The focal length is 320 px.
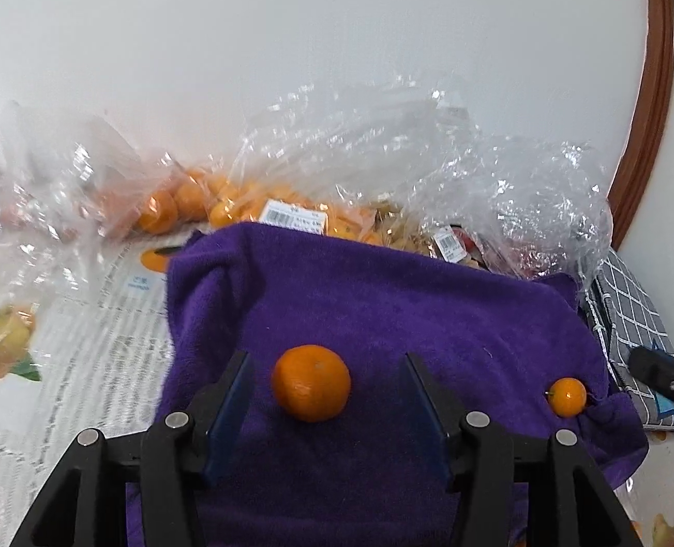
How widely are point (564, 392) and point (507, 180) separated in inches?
9.67

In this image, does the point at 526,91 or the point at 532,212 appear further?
the point at 526,91

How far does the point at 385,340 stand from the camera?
0.217 metres

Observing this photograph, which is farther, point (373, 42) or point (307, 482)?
point (373, 42)

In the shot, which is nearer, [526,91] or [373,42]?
[373,42]

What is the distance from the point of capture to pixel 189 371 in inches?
4.98

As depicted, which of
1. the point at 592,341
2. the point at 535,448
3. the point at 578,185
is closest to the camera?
the point at 535,448

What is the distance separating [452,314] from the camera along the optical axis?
26.1 cm

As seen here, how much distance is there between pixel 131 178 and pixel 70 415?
0.188m

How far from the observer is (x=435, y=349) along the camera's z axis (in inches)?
8.71

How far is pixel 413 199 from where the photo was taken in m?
0.325

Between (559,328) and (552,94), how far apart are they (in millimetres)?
364

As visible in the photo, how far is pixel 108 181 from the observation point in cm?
19.2

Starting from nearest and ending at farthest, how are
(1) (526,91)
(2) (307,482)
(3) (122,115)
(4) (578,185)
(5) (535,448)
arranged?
1. (5) (535,448)
2. (2) (307,482)
3. (4) (578,185)
4. (3) (122,115)
5. (1) (526,91)

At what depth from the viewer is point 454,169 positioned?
32.9 centimetres

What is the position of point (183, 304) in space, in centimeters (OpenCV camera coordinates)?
(-8.7, 1.8, 16.6)

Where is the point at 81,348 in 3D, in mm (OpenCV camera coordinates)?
(-154, 45, 143)

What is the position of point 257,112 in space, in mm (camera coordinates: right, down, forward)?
(-81, -168, 293)

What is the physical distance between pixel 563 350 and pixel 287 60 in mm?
415

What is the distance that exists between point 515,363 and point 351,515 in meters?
0.179

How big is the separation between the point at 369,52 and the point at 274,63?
10.9 cm

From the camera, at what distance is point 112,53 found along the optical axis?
0.232 m

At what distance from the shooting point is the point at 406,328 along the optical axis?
0.233 m
